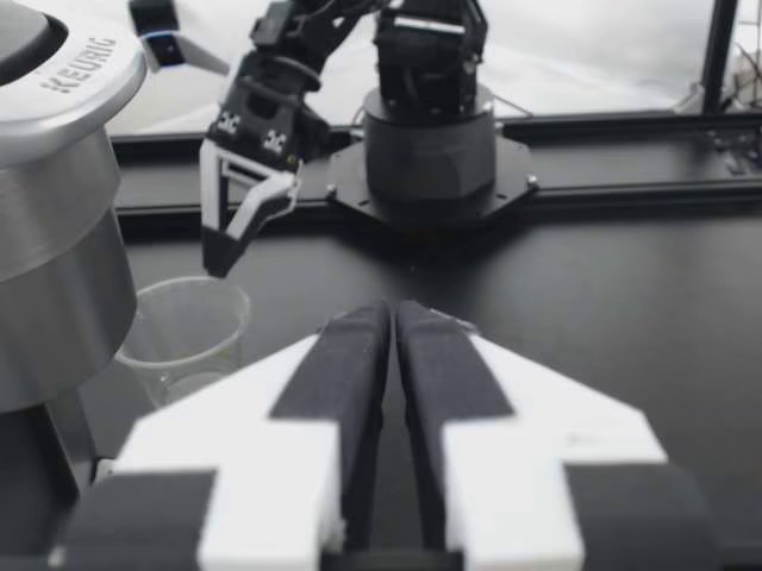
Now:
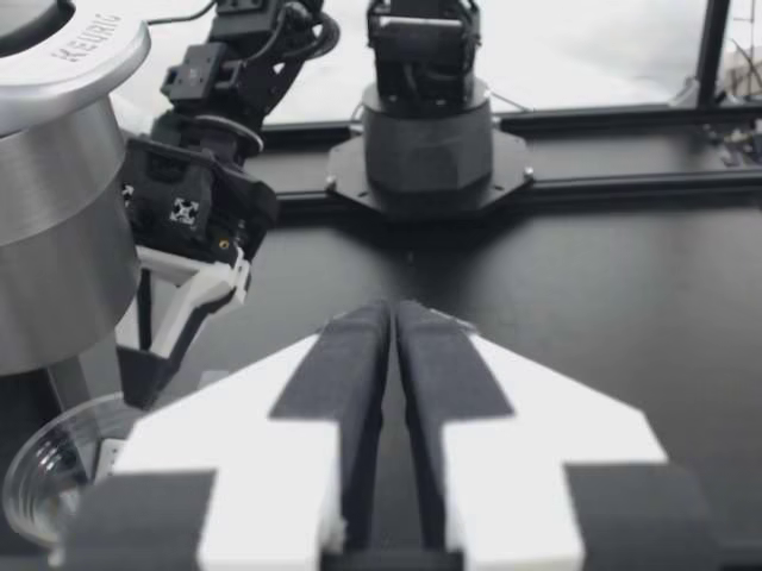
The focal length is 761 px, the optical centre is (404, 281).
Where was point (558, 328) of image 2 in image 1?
[562, 342]
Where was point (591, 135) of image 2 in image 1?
[594, 141]
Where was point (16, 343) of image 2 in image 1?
[8, 379]
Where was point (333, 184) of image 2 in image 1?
[334, 193]
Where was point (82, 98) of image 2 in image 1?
[75, 132]
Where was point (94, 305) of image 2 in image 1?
[89, 337]
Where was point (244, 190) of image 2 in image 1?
moved
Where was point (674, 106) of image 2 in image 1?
[679, 112]
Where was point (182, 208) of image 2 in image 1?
moved
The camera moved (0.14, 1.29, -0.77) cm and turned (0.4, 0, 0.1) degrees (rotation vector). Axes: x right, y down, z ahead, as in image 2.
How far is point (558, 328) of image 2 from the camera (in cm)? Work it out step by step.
Same point in image 1: (562, 342)
Lens distortion: small
Corrected for the turn = (562, 342) rotated by (-0.4, 0, -0.1) degrees = (562, 347)
Parallax in y = 347 - 328 = 19 px
Pixels from centre = 347 - 281 = 66 px
Depth = (focal length * move down - pixels from centre * move ahead) / parallax = (761 * 1.29 - 66 * (-0.77)) / 19 = (981.69 - (-50.82)) / 19 = 1032.51 / 19 = 54.3 cm
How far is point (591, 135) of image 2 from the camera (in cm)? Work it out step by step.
Same point in image 1: (594, 141)
Lens distortion: small
Corrected for the turn = (594, 141) rotated by (-0.4, 0, -0.1) degrees = (594, 146)
Parallax in y = 146 - 135 = 11 px
Pixels from centre = 146 - 281 = -135 px
Depth = (focal length * move down - pixels from centre * move ahead) / parallax = (761 * 1.29 - (-135) * (-0.77)) / 11 = (981.69 - 103.95) / 11 = 877.74 / 11 = 79.8 cm
